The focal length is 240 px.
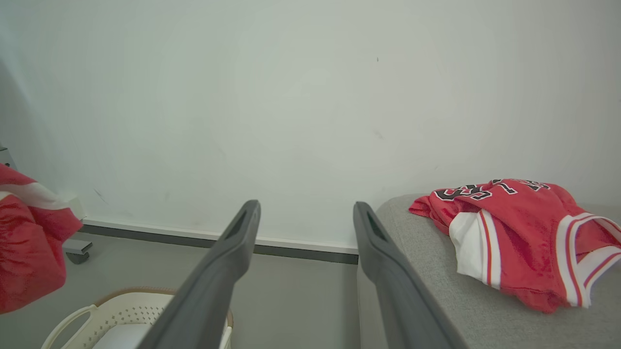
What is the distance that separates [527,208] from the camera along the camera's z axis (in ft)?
0.893

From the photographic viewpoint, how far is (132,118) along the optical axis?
0.654 m

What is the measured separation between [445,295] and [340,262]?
0.523 meters

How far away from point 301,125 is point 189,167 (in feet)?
1.194

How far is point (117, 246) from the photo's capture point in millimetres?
830

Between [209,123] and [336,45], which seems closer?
[336,45]

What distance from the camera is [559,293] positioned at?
0.208 metres

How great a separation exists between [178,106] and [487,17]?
28.96 inches

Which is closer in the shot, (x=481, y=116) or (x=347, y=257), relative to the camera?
(x=481, y=116)

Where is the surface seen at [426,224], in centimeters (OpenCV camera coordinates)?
(19.6, 5.3, 39.3)

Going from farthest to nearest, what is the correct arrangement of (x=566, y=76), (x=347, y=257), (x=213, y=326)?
(x=347, y=257) → (x=566, y=76) → (x=213, y=326)

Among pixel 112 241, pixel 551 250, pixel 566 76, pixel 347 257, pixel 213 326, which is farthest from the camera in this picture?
pixel 112 241

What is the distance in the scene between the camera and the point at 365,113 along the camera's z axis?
1.858 ft

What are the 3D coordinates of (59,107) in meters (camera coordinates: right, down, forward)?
(-0.744, -0.253, 0.666)

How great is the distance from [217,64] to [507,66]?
0.649 meters

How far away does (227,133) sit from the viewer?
63.6 cm

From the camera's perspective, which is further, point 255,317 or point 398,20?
point 255,317

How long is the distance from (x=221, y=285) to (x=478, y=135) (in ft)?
2.186

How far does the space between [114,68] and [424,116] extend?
793 millimetres

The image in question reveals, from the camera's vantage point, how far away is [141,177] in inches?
29.09

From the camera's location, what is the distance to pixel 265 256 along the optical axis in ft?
2.650

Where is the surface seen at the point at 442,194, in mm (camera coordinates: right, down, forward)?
(235, 4, 414)

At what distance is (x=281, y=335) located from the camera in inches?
22.35
